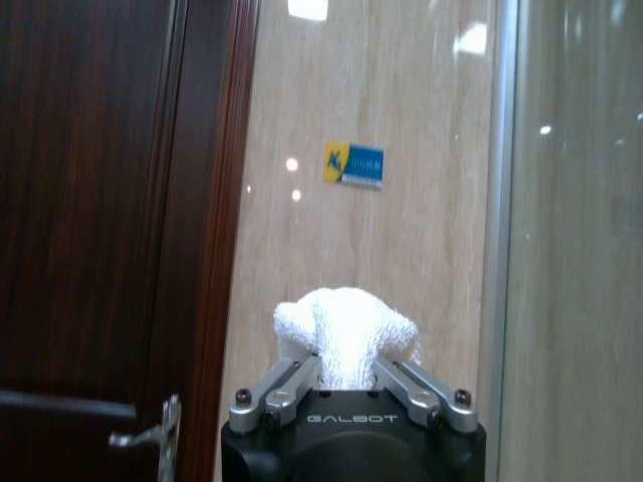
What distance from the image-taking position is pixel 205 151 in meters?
0.747

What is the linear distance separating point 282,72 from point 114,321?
546 mm

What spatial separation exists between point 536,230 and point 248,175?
0.596 meters

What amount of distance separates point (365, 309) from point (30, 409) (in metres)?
0.849

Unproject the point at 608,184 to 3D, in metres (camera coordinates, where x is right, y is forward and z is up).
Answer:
(0.599, 0.690, 0.099)

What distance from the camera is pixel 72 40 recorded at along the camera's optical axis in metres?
0.744

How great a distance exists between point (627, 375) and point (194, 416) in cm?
86.7

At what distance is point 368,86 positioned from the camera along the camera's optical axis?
68.4 centimetres

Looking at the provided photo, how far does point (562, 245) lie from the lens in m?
0.673

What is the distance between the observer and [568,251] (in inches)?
26.52

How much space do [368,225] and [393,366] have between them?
0.509m

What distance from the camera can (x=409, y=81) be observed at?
2.271 ft

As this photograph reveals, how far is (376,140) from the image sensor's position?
67.7 cm

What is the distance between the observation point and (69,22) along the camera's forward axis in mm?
747

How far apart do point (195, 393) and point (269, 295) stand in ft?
0.626

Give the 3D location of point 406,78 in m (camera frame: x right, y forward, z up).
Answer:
(0.169, 0.692, 0.268)

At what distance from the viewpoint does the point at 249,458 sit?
112 millimetres

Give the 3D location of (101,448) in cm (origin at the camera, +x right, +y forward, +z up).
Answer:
(-48.1, 68.7, -32.4)
